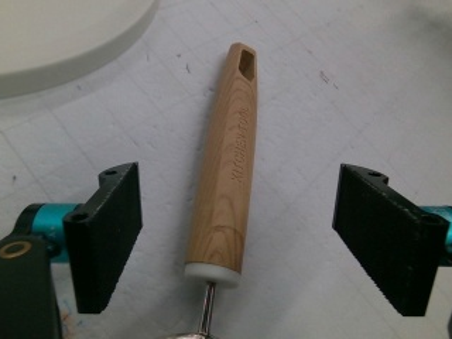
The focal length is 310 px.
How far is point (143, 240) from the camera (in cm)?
11.6
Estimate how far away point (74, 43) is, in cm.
12.8
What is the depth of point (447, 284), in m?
0.160
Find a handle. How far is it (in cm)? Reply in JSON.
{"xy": [221, 215], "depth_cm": 10.9}
